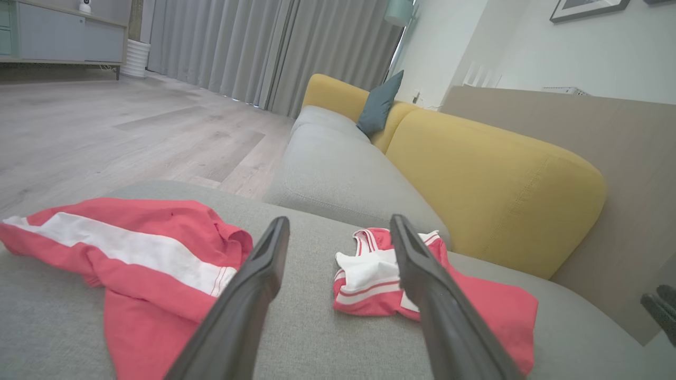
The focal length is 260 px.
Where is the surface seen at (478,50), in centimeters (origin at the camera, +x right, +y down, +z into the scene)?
(95.5, -103.5, 171.9)

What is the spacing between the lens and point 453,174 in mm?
943

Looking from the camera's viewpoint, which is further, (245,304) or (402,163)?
(402,163)

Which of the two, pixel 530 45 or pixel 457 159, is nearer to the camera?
pixel 457 159

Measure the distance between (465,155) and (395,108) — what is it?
1053 millimetres

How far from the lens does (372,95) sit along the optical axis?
84.24 inches

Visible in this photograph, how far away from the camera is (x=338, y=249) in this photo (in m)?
0.416

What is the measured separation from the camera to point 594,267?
71.2 centimetres

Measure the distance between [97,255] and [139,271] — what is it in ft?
0.149

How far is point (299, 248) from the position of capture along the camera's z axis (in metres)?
0.383

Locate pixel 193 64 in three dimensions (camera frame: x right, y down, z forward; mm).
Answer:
(-1903, -1812, 3329)

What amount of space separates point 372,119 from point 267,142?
883 mm

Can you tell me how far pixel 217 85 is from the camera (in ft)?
11.311

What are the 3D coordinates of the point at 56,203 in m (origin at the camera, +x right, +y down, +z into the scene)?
(-0.913, 0.005, 0.790)

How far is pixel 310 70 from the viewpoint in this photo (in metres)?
3.465

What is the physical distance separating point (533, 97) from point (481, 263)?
942mm

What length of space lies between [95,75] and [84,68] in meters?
0.262

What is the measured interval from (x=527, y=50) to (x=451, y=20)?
78.1 centimetres

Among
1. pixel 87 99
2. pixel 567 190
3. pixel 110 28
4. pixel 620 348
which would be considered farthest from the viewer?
pixel 110 28

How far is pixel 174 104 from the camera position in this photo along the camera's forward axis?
2.253m

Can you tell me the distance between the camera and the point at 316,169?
31.94 inches

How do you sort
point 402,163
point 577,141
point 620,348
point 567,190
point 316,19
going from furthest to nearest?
point 316,19 → point 402,163 → point 577,141 → point 567,190 → point 620,348

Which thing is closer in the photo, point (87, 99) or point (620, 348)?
point (620, 348)
